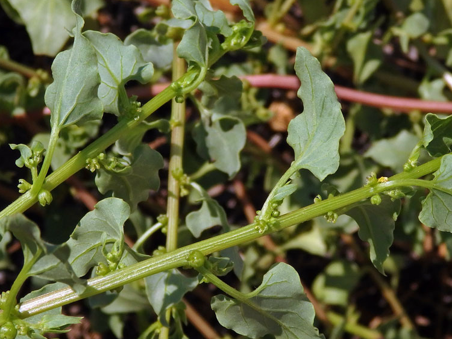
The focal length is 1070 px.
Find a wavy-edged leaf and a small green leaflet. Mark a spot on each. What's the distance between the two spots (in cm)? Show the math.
Wavy-edged leaf: pixel (315, 119), depth ≈ 21.3 cm
Small green leaflet: pixel (74, 80), depth ≈ 20.7 cm
Difference in the image plane ≈ 4.8 cm
Depth difference = 21.3 - 20.7 = 0.6 cm
Total distance = √(difference in the image plane² + depth difference²) = √(4.8² + 0.6²) = 4.8 cm
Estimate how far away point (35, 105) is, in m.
0.310
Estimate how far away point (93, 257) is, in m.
0.213
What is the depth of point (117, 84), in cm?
21.5
